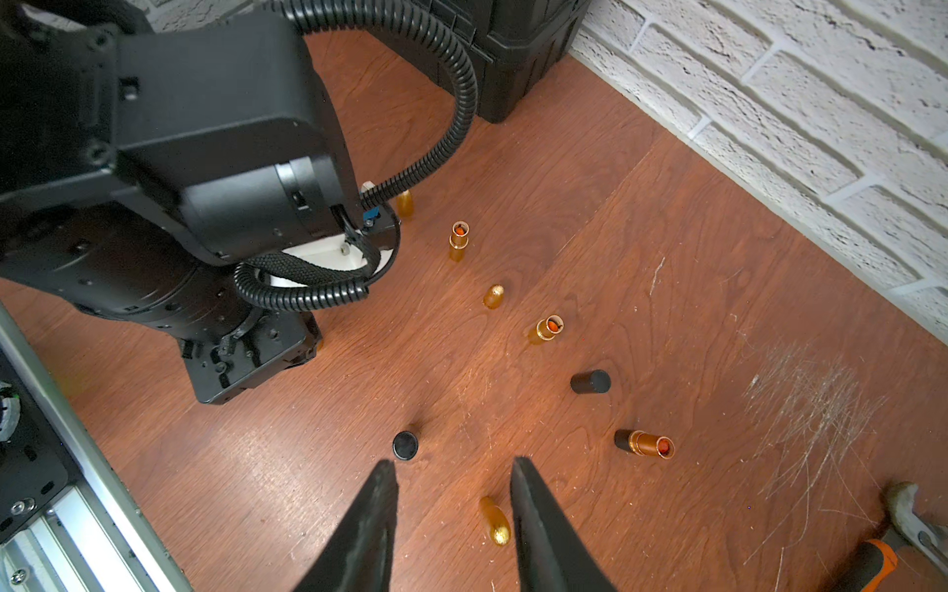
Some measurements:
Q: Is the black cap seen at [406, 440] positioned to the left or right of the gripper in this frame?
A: Left.
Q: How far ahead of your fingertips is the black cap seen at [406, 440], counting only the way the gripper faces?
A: 116 millimeters.
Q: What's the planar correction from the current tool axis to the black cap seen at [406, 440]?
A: 42 millimeters left, 120 millimeters down.
